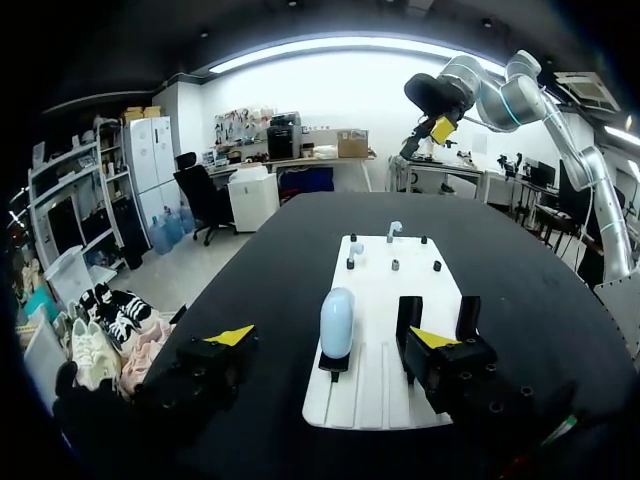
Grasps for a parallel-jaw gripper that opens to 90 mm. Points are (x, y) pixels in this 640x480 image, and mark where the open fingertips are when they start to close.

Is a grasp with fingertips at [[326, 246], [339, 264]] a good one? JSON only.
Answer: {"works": false, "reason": "misses"}

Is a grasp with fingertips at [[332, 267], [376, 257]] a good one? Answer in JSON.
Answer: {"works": true}

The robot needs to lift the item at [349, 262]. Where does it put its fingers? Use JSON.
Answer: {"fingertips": [[346, 255], [363, 268]]}

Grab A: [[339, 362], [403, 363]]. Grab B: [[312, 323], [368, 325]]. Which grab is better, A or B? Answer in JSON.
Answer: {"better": "B", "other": "finger_hits_object"}

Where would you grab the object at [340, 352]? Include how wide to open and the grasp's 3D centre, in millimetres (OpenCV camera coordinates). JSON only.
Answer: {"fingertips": [[309, 334], [367, 338]], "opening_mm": 46, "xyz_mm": [3, 67, 156]}

